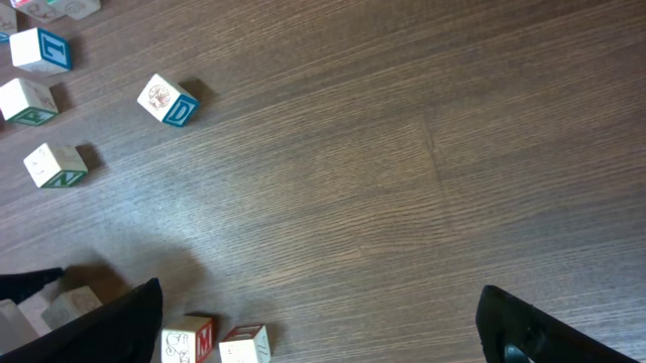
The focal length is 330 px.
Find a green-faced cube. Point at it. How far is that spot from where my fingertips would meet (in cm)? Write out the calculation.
Where the fingertips would meet: at (319, 301), depth ≈ 9.5 cm
Green-faced cube: at (55, 164), depth ≈ 28.8 cm
Ahead = object depth - fingertip depth = 28.8 - 9.5 = 19.3 cm
Right of the fingertips ≈ -23.5 cm
Down from the fingertips ≈ -4.9 cm
Straight-line distance = sqrt(ahead^2 + right^2 + down^2) = sqrt(19.3^2 + (-23.5)^2 + (-4.9)^2) = 30.8 cm
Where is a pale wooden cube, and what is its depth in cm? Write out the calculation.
Location: (167, 101)
Opposite edges: (155, 117), (180, 86)
Apparent size = sqrt((180 - 155)^2 + (117 - 86)^2) = 40 px
Physical size ≈ 3.3 cm
Distance = focal length * physical size / apparent size = 330 * 3.3 / 40 = 27.2 cm
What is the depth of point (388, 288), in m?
0.267
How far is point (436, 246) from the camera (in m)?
0.262
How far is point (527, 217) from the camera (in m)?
0.251
